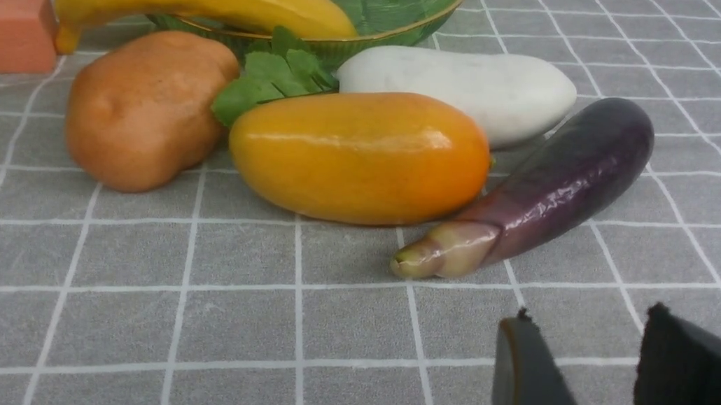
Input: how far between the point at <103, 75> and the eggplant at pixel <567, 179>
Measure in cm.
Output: Measured point to point, the point at <103, 75> and the eggplant at pixel <567, 179> are 21.4 centimeters apart.
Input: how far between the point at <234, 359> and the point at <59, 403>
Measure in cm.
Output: Measured point to point, the point at <234, 359> and the point at <59, 403> are 6.3 centimeters apart.
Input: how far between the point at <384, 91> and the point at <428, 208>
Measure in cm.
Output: Measured point to point, the point at <384, 91> and the point at <428, 208> are 6.6 centimeters apart.
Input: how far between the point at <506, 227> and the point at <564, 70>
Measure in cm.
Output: Measured point to point, the point at <506, 227> and the point at <564, 70> are 20.2 centimeters apart.
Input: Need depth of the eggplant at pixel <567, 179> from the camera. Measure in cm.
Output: The depth of the eggplant at pixel <567, 179> is 29.0 centimeters.
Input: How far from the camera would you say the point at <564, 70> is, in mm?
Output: The camera is separated from the point at <564, 70> by 430 millimeters.
